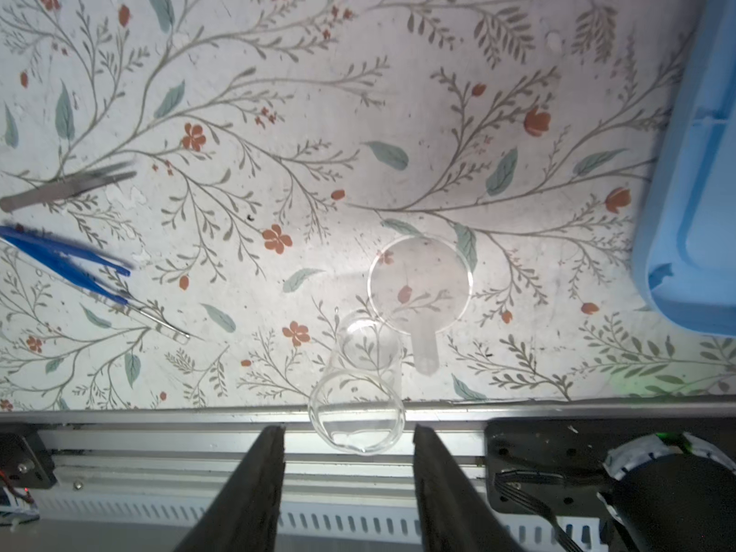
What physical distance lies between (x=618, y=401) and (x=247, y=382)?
24.8 centimetres

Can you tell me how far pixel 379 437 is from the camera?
0.155 meters

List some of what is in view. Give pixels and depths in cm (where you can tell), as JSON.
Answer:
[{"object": "metal rail", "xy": [197, 459], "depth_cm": 26.8}, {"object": "flat blue lid", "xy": [722, 191]}, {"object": "small clear vessel", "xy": [357, 382]}, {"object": "thin white stick", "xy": [159, 324], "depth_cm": 22.4}, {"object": "stub handle", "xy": [419, 282], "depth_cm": 19.1}]

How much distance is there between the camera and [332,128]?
167 millimetres

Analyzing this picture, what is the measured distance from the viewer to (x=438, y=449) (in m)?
0.082

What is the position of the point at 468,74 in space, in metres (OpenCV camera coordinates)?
(0.049, -0.093, 0.153)

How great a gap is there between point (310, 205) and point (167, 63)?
0.356 ft

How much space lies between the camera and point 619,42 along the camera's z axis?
144mm

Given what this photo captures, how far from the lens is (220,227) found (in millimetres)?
193

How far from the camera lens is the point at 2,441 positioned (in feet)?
0.914

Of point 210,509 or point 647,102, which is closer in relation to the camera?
point 210,509

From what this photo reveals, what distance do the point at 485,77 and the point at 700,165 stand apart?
0.102m

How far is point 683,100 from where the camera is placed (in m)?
0.142

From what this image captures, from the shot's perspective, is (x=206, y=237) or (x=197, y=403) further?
(x=197, y=403)

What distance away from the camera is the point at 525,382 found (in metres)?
0.205

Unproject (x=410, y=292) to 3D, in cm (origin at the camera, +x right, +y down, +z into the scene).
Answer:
(2.6, 0.9, 19.4)

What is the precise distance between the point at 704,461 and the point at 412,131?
0.760ft
